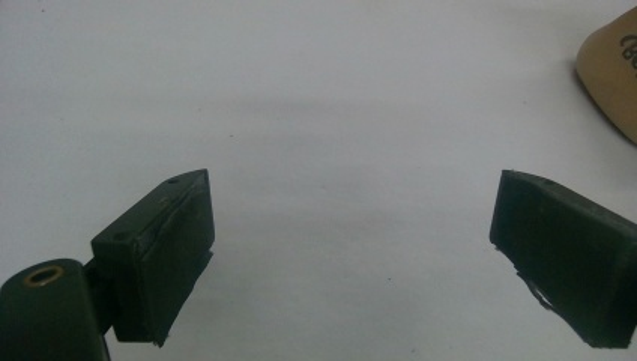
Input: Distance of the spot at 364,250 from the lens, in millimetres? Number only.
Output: 130
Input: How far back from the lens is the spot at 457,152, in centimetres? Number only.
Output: 16.2
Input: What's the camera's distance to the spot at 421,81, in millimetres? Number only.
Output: 184
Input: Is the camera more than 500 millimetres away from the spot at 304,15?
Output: No.
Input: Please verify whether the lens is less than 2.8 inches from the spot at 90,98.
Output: No.
